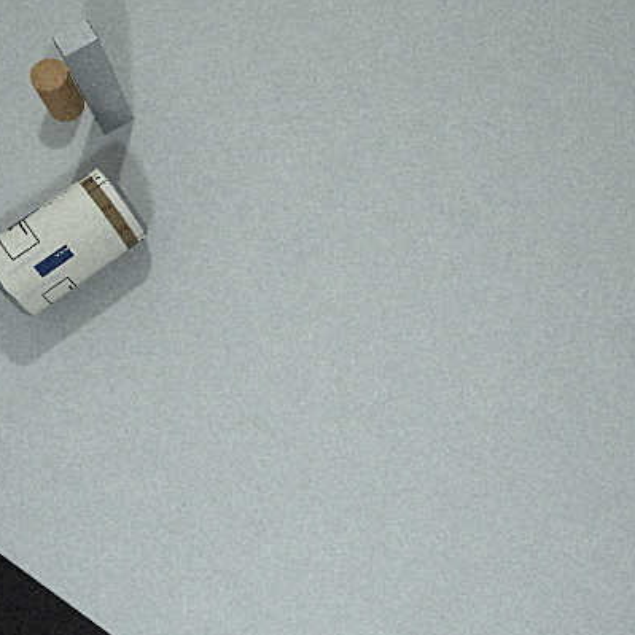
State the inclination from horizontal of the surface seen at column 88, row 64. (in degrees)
approximately 90 deg

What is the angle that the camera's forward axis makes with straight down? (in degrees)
approximately 19 deg

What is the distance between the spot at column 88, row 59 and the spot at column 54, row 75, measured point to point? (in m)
approximately 0.07 m

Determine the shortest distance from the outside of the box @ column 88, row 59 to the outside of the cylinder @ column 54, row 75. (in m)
approximately 0.01 m

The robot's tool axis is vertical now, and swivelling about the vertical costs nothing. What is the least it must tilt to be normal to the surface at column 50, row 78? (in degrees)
approximately 0 deg

